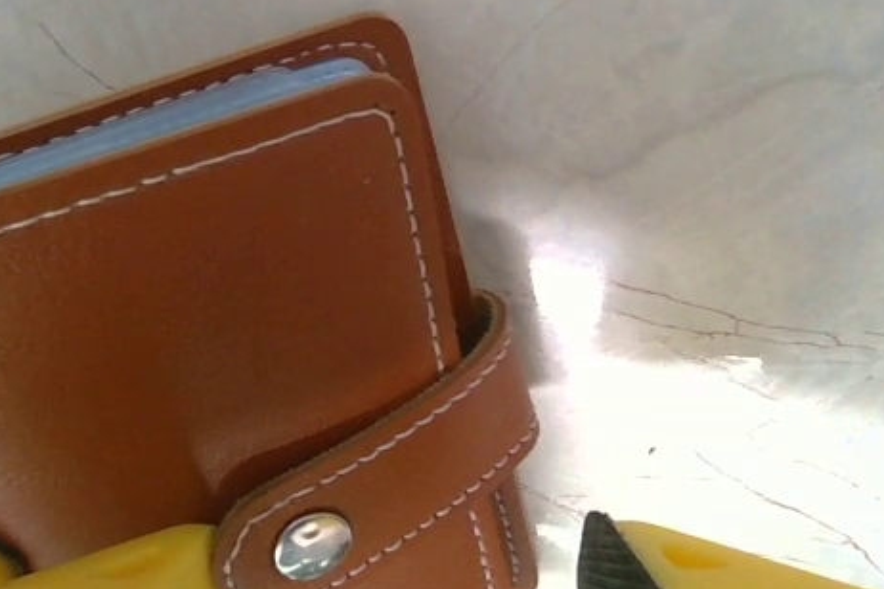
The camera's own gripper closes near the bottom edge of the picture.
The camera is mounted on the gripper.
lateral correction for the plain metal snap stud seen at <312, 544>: Left
